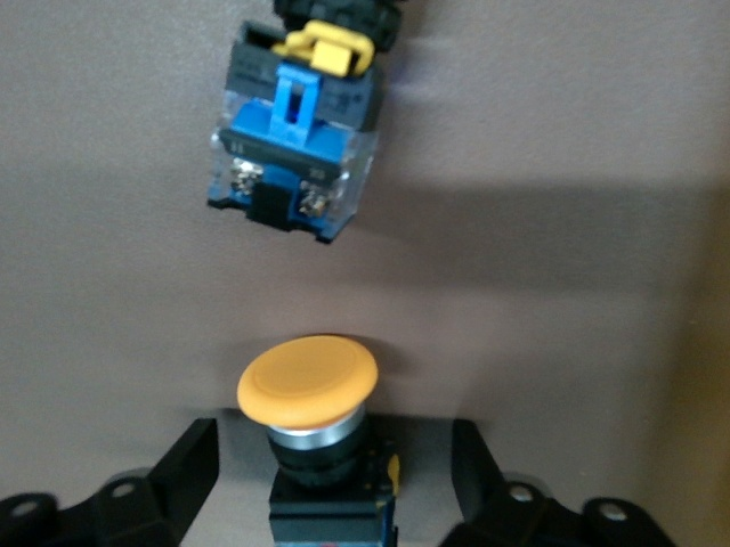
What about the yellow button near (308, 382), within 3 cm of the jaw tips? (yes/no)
no
